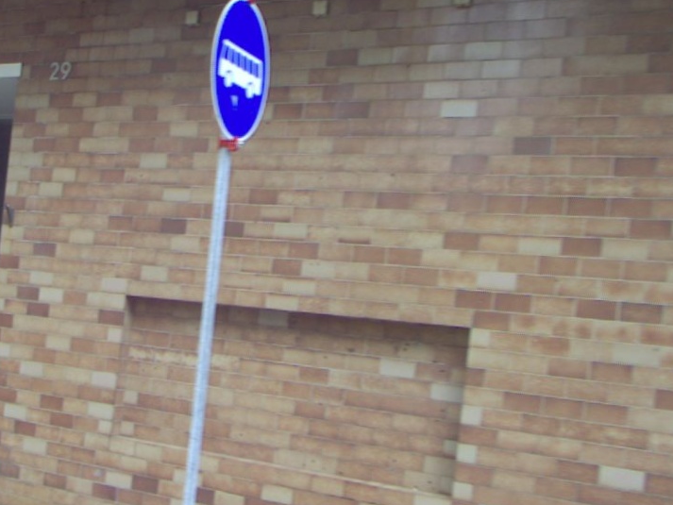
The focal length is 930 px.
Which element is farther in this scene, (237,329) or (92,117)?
(92,117)

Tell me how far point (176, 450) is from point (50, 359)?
45.3 inches

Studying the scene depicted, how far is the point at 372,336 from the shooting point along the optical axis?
5.67m

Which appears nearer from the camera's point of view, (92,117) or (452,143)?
(452,143)

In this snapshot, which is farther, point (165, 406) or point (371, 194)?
point (165, 406)

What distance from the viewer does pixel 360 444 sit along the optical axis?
5.61 meters

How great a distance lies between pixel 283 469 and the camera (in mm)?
5612

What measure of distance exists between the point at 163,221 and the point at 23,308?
1.25 meters

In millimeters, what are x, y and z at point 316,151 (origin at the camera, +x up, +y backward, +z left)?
(580, -5764, 135)

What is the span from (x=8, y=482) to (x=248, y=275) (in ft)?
7.42

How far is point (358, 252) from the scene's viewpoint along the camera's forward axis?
5.60 meters

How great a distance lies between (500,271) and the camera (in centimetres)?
538

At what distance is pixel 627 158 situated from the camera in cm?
527

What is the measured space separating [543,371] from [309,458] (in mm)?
1419

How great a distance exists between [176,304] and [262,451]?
1.08 metres

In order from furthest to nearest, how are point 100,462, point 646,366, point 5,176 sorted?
point 5,176, point 100,462, point 646,366

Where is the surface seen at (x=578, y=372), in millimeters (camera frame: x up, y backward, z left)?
(-613, -5219, -1224)

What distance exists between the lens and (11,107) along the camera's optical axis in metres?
7.52

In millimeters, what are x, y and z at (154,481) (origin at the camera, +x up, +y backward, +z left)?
(-1410, -5812, 1150)

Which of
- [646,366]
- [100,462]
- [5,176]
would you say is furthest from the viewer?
[5,176]

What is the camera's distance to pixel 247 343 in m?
5.87

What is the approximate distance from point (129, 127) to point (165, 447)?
6.78 ft

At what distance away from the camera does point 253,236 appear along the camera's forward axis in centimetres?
582
